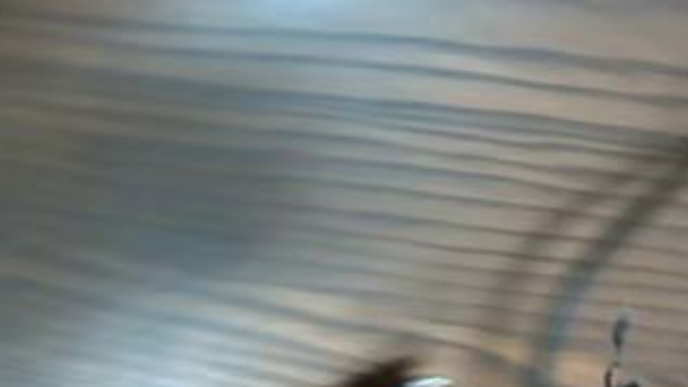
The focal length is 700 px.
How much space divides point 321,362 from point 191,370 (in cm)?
3.9

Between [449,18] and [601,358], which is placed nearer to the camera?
[449,18]

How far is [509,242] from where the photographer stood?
213mm

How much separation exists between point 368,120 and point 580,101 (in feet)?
0.205

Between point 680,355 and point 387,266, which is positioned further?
point 680,355

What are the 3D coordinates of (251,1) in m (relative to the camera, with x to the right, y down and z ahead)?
(-0.023, -0.047, 0.168)

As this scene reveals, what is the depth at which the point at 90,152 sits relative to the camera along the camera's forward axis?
0.170 meters

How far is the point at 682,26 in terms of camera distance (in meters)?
0.204

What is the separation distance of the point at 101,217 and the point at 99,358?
42mm

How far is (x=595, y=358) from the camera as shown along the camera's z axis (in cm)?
23.8

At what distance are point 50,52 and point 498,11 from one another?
0.115m

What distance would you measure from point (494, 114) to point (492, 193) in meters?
0.024

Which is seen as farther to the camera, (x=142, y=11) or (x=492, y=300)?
(x=492, y=300)

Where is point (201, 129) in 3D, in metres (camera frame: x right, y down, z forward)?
(-0.037, -0.016, 0.176)

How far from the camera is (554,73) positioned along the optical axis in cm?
19.8

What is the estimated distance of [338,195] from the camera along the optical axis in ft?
0.632

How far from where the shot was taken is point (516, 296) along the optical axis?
8.67 inches

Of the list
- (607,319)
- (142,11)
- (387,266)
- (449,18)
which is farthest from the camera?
(607,319)

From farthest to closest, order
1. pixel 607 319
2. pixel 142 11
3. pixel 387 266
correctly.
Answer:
pixel 607 319 → pixel 387 266 → pixel 142 11

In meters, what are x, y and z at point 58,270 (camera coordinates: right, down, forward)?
(-0.076, 0.020, 0.178)

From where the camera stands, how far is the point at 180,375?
198mm

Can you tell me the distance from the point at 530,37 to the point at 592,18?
0.019 metres

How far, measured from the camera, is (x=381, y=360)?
21.5 centimetres
